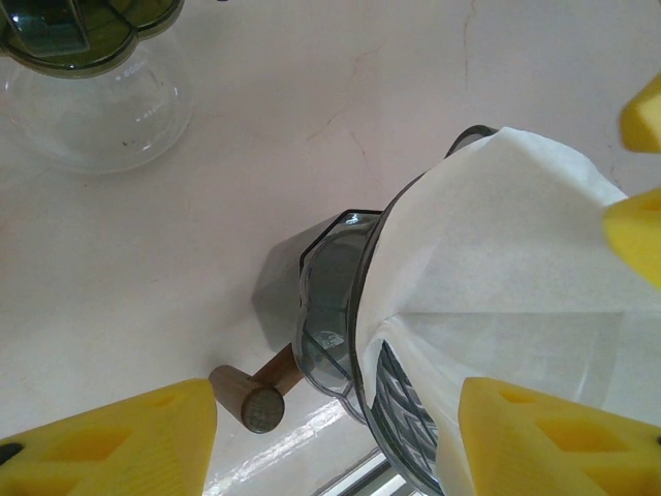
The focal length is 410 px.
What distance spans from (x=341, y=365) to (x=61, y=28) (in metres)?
0.16

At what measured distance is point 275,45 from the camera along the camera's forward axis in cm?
29.6

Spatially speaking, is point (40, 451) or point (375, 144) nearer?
point (40, 451)

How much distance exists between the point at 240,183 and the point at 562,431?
23.8 cm

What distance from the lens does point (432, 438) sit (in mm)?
116

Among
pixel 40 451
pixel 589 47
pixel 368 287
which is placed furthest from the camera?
pixel 589 47

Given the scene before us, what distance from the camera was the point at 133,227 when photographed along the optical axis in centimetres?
24.7

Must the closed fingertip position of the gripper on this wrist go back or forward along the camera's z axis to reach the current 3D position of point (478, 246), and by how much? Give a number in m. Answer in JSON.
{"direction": "forward", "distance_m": 0.052}

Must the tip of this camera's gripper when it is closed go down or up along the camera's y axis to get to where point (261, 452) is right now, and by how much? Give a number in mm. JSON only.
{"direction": "down", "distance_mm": 93}

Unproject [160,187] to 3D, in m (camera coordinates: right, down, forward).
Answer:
(-0.108, -0.038, 0.255)

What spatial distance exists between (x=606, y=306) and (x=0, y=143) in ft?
1.01

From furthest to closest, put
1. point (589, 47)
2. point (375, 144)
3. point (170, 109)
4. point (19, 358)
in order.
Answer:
point (589, 47) → point (375, 144) → point (170, 109) → point (19, 358)

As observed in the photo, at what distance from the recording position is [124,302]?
0.784 ft

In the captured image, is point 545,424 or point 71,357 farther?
point 71,357

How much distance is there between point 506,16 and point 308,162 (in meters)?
0.26

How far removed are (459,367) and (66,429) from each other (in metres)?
0.13

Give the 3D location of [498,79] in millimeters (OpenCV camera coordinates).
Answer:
(151, -152, 365)

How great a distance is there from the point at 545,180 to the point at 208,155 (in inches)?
8.31

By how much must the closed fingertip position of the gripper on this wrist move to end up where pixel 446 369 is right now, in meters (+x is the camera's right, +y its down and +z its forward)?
(0.043, 0.012, 0.061)

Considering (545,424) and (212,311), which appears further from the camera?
(212,311)

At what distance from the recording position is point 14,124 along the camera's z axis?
23.3 cm

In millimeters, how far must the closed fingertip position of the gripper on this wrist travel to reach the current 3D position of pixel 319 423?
192

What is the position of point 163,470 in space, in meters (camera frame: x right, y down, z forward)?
(-0.028, 0.038, 0.068)

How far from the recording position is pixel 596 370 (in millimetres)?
133

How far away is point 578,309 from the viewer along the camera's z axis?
14.2 centimetres

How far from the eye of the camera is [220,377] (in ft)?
0.70

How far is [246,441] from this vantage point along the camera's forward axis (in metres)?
0.25
